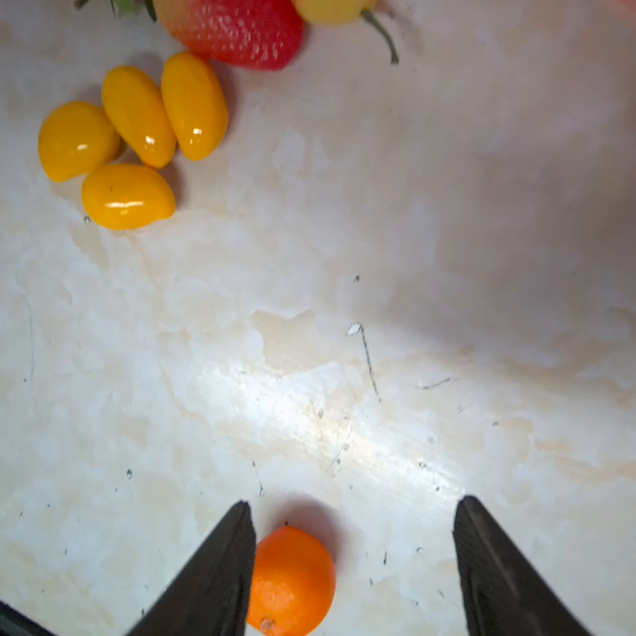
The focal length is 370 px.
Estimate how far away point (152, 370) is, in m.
0.189
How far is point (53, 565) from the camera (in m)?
0.215
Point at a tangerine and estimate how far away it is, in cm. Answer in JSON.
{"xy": [293, 579], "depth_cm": 15.9}
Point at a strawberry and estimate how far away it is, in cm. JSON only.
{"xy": [234, 27], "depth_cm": 13.9}
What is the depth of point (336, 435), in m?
0.175
